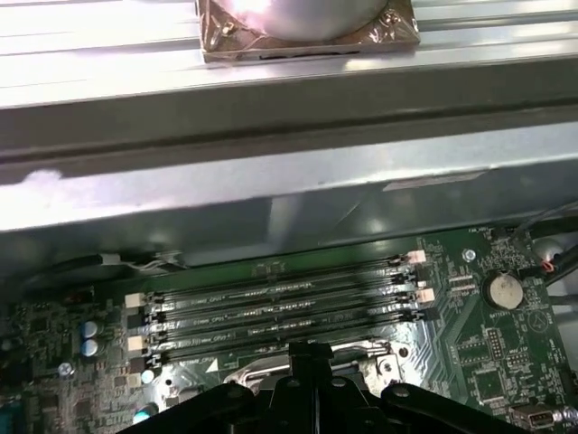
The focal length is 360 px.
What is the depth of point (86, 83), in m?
0.243
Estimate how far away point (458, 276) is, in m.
0.212
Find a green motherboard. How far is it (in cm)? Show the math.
Location: (101, 352)
Edges: (5, 331), (557, 329)
Apparent span = √((557 − 5)² + (331 − 329)²) = 552 px
Physical span ≈ 30.9 cm
Distance from the camera = focal length × physical span ÷ apparent span = 360 × 30.9 ÷ 552 = 20.2 cm
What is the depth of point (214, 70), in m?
0.256
